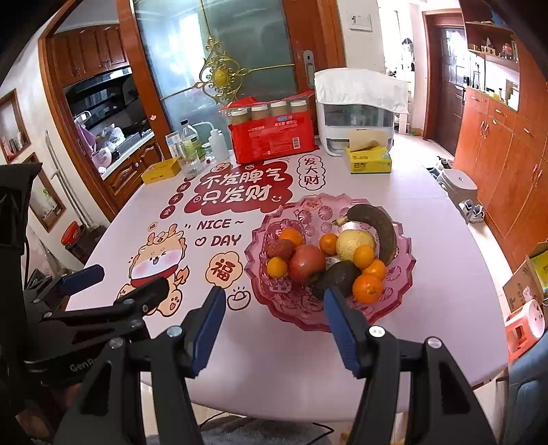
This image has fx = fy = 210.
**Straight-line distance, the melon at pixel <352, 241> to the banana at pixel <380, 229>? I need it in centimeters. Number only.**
6.2

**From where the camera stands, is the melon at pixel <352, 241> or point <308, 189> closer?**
melon at pixel <352, 241>

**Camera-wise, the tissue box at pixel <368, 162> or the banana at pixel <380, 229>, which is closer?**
banana

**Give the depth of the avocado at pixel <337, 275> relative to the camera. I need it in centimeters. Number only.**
30.1

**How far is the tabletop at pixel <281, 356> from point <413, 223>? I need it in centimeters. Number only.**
39.8

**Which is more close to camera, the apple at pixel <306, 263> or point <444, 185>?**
apple at pixel <306, 263>

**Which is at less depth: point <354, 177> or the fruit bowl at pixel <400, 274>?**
fruit bowl at pixel <400, 274>

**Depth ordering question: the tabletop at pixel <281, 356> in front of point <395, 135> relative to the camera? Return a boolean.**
true

